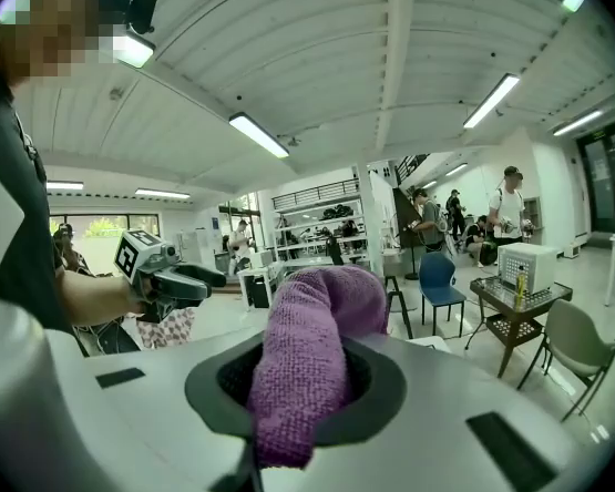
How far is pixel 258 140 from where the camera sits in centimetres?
192.4

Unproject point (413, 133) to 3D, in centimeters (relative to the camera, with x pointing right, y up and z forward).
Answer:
(223.4, 229.4, 276.9)

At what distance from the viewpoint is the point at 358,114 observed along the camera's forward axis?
7.019 feet

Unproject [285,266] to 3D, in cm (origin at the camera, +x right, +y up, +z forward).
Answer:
(-49.0, -46.0, 369.4)

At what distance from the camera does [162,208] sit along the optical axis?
4.046 metres

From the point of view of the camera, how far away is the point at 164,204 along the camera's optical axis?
13.478 feet

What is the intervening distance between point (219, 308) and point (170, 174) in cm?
308.9

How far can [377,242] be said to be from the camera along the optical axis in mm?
3489

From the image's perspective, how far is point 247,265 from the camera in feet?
10.709

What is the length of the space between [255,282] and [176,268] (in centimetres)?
314.9

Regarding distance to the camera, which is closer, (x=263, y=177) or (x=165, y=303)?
(x=165, y=303)

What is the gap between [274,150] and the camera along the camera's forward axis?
2.272 m

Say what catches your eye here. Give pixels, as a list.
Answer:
- cloth (306, 361)

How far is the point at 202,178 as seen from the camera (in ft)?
11.258

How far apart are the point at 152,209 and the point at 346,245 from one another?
5.476 meters

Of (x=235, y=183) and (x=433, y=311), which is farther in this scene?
(x=235, y=183)

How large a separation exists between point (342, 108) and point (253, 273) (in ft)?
9.947

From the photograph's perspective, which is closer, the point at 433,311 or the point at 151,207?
the point at 433,311
